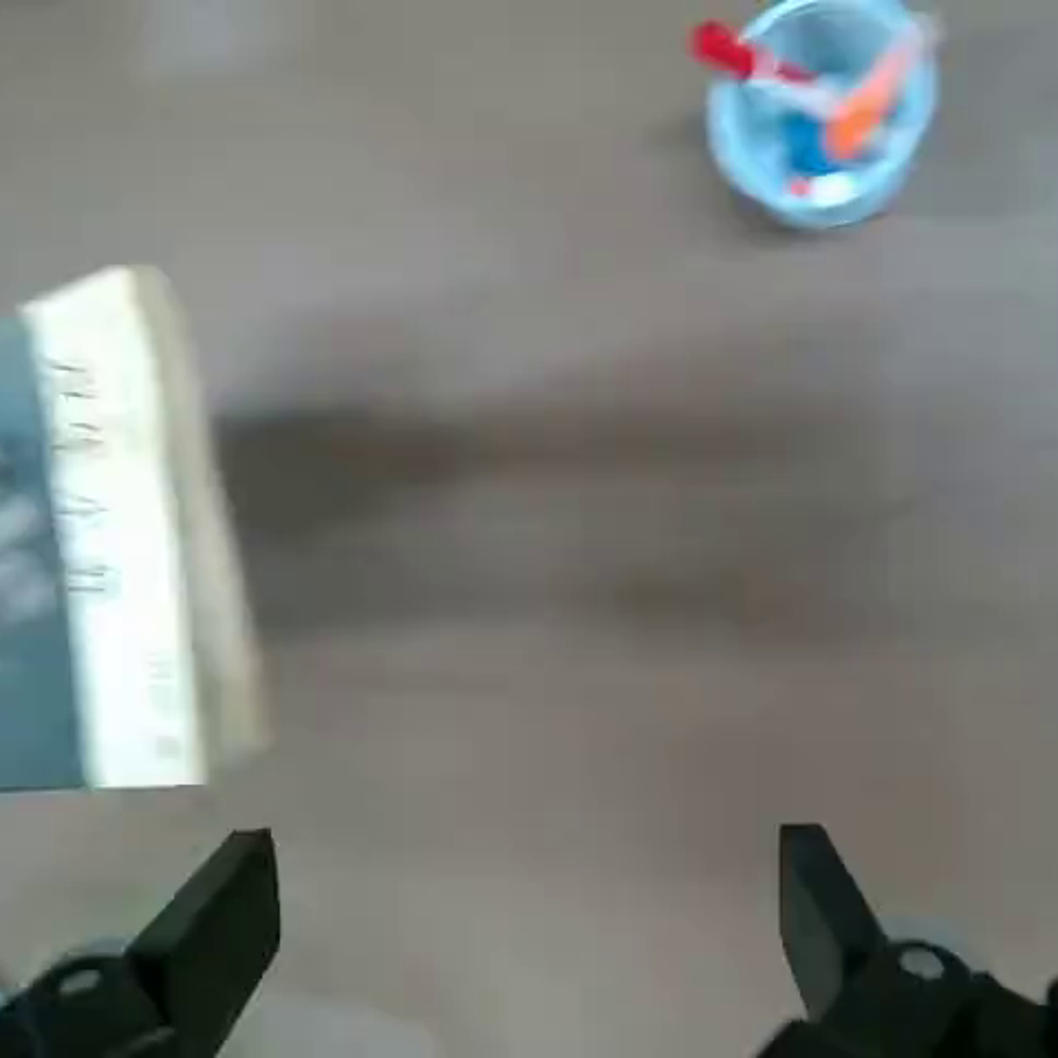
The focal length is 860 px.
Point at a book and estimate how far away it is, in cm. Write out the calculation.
Pixel: (67, 644)
Edge pixels: (52, 294), (70, 785)
Size in the image = sqrt((70 - 52)**2 + (785 - 294)**2) = 491 px
True size ~ 17.3 cm
Distance from the camera = focal length * true size / size in the image = 860 * 17.3 / 491 = 30.3 cm
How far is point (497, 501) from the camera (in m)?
0.584
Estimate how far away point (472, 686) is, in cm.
62.4
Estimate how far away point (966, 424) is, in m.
0.466
